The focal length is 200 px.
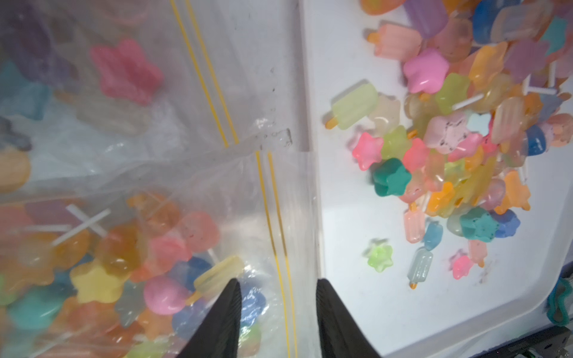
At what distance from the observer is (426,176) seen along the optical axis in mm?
134

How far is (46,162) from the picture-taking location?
0.09 meters

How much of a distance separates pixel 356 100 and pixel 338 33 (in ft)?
0.11

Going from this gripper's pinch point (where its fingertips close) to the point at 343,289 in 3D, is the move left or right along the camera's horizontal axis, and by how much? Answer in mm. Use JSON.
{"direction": "right", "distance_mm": 48}

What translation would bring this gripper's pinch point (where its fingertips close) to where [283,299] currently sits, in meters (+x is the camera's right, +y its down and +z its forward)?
(0.000, 0.033, 0.051)

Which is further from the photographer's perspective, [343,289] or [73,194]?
[343,289]

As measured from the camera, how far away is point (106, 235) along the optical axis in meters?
0.10

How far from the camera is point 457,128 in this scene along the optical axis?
0.12 metres

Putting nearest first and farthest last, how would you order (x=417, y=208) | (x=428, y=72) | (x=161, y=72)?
(x=161, y=72)
(x=428, y=72)
(x=417, y=208)

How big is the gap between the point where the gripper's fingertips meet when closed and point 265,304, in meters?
0.06

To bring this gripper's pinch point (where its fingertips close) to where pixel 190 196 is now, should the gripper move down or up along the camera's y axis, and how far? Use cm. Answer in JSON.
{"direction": "up", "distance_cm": 4.0}

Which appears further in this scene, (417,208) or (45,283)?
(417,208)

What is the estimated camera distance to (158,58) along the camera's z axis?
0.09 m

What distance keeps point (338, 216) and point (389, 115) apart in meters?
0.07

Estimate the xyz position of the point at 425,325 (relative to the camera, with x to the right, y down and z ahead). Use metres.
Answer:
(0.141, 0.139, 0.198)

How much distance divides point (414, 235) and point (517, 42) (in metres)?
0.12

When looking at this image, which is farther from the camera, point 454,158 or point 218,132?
point 454,158

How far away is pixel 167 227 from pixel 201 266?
2.9 cm

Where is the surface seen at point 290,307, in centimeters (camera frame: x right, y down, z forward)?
(0.6, 9.2, 15.0)

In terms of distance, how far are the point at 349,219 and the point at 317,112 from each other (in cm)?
7.3

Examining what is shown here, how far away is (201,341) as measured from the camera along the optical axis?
6.0 cm

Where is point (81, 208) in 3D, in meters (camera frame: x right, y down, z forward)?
(-0.094, 0.014, 0.094)

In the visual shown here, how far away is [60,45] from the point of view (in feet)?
0.24

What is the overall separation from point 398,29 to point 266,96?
0.265 feet

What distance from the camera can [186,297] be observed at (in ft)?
0.37

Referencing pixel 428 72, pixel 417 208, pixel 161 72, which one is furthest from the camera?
pixel 417 208

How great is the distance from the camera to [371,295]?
0.17 m
